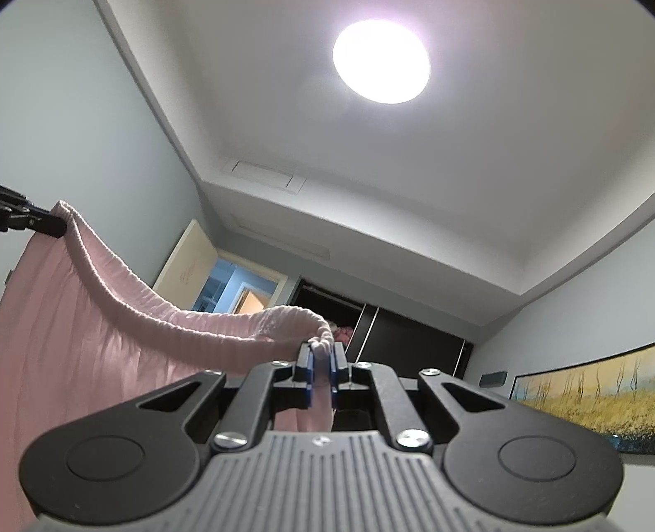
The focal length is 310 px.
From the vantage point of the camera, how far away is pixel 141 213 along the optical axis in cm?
193.6

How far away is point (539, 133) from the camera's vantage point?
1.16 metres

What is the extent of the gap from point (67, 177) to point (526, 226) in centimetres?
283.4

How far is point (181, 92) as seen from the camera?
5.715 ft

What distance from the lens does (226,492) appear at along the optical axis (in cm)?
4.1

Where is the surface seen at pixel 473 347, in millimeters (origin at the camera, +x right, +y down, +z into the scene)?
(1426, 782, 2709)

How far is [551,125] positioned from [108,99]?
2.39 meters

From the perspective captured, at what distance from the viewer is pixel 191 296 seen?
9.195 ft

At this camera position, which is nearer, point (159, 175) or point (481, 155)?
point (481, 155)

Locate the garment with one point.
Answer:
(78, 337)

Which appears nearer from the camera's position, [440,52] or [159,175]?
[440,52]

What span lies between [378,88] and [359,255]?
139.7 centimetres

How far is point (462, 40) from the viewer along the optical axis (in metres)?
0.97

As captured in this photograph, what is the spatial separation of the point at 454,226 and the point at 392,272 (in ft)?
2.18

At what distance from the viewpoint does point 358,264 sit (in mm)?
2655

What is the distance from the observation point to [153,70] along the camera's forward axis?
1.42m

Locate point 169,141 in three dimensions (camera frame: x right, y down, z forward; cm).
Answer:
(-116.0, -92.9, 194.2)

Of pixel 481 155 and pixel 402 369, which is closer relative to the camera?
pixel 481 155
